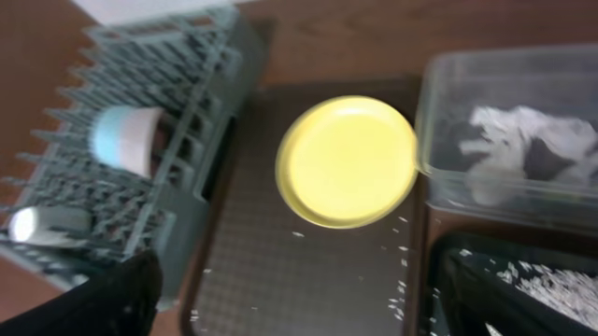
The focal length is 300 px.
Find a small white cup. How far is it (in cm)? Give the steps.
Location: (34, 220)
Endpoints: (49, 245), (50, 207)
Size in the image = sqrt((50 - 49)^2 + (245 - 207)^2) = 38 px
Actual size: about 6.3 cm
Depth = focal length * actual size / size in the image = 300 * 6.3 / 38 = 49.7 cm
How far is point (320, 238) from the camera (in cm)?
38.3
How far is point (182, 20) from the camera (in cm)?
56.9
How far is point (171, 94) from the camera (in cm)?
61.1
